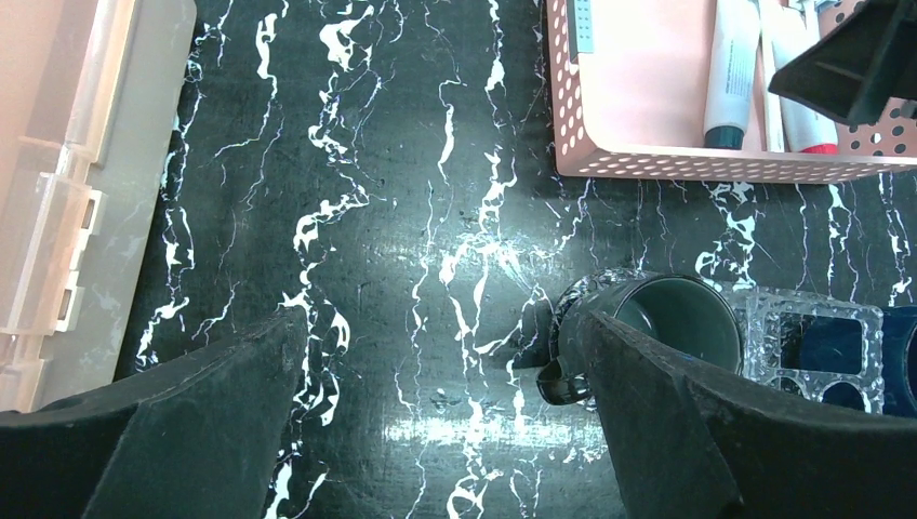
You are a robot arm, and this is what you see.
Right now, the dark cap is 33.5 cm from the gripper tips.
Right now, the dark glossy cup at (669, 307) is 23.4 cm from the gripper tips.
